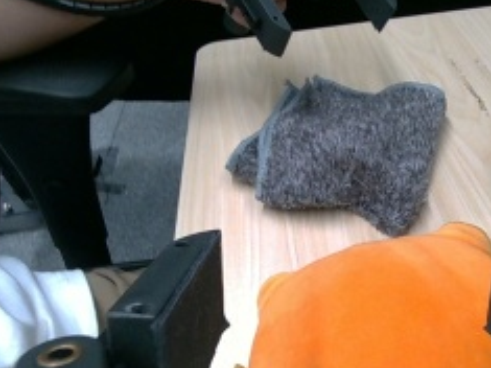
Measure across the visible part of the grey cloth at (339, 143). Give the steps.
Actual span ≈ 12.7 cm
Edges: (264, 125), (431, 165)
Span in pixels = √((431 − 264)² + (165 − 125)²) = 172 px
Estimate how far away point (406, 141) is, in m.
0.340
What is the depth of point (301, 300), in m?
0.177
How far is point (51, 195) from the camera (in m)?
0.497
